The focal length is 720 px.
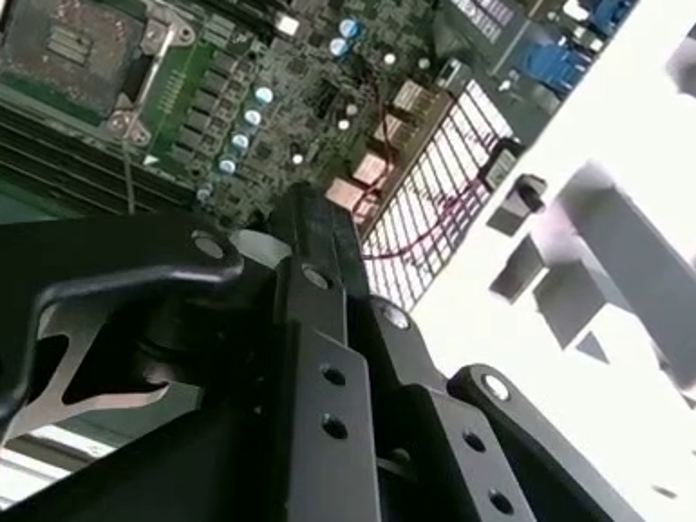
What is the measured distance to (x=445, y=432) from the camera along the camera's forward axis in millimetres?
92

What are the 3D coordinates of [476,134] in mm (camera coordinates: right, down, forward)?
(47, -47, 278)

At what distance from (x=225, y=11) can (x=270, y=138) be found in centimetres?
6.4

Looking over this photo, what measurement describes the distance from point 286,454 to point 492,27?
0.214 metres

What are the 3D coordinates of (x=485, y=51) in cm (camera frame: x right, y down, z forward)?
(4.6, -7.1, 25.3)

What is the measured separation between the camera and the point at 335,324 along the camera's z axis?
0.362ft

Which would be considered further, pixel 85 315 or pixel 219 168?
pixel 219 168

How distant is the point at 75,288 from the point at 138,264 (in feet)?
0.039

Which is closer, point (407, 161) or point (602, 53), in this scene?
point (602, 53)

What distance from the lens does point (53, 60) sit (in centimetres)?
32.5

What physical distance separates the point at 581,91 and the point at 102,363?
14.9 centimetres

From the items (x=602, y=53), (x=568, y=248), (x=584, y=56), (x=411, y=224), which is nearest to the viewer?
(x=602, y=53)

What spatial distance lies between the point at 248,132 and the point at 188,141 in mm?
30

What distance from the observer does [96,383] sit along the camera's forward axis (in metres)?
0.105

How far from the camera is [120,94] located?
33.7 cm

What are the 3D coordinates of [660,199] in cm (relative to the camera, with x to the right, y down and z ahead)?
(16.6, -3.3, 40.7)

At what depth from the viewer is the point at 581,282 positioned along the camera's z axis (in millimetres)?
416

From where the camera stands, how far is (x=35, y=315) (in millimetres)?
79

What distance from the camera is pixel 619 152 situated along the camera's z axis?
39.2 cm

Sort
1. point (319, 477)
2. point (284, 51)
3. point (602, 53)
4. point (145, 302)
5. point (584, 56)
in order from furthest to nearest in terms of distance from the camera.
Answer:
point (284, 51) → point (584, 56) → point (602, 53) → point (145, 302) → point (319, 477)

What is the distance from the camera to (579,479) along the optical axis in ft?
0.332

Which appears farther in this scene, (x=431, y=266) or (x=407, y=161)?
(x=407, y=161)

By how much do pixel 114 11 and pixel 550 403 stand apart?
356 millimetres
